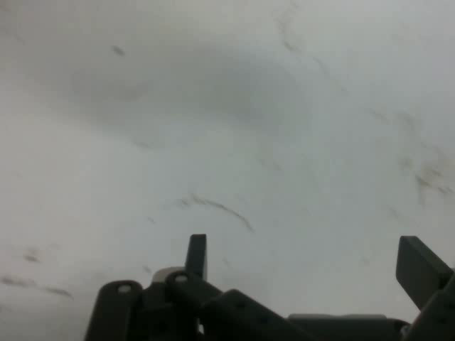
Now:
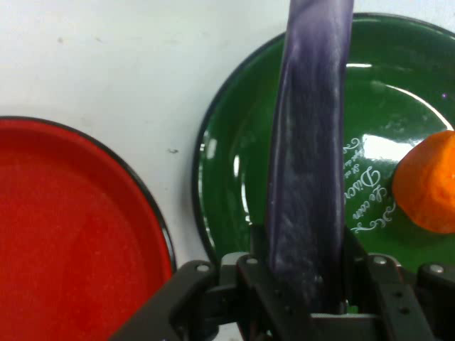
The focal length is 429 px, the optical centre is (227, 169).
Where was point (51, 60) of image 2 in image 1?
out of view
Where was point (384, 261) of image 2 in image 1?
on the gripper
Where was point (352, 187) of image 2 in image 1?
out of view
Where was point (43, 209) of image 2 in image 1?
out of view
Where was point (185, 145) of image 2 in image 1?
out of view
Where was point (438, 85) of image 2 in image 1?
out of view
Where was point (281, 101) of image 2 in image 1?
out of view
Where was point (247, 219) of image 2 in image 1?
out of view
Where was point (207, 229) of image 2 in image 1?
out of view
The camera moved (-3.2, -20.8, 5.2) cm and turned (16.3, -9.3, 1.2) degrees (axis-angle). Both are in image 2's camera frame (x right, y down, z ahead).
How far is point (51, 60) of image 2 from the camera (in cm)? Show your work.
In image 1: out of view, so can't triangulate
Estimated depth ≈ 33.1 cm
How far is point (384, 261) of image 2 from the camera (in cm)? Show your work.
In image 1: it moves with the camera, so can't triangulate
Estimated depth ≈ 13.4 cm
